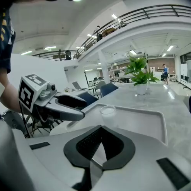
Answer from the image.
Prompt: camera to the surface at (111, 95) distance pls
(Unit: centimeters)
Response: about 60.6cm

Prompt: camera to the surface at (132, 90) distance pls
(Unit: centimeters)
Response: about 55.8cm

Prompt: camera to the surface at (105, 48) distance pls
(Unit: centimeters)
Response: about 256.5cm

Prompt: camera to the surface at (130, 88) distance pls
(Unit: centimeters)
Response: about 67.0cm

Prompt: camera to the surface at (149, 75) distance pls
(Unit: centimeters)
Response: about 33.0cm

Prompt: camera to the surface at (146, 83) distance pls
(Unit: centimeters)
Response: about 36.2cm

